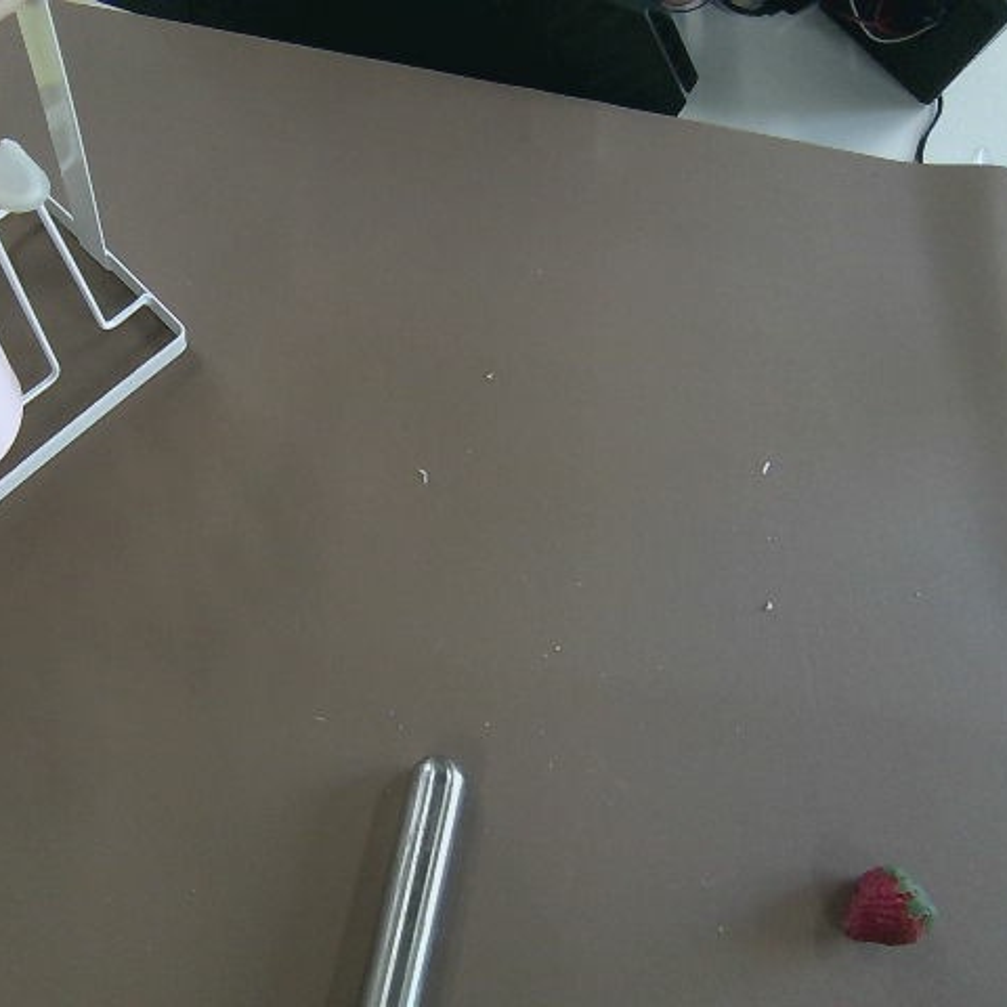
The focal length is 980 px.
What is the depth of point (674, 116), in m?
0.552
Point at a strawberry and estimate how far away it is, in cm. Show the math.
Location: (892, 911)
Opposite edges: (880, 943), (904, 874)
Size in the image = sqrt((904 - 880)**2 + (943 - 874)**2) = 73 px
Physical size ~ 3.2 cm
Distance = focal length * physical size / size in the image = 980 * 3.2 / 73 = 43.0 cm
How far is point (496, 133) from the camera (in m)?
0.527
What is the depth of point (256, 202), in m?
0.493
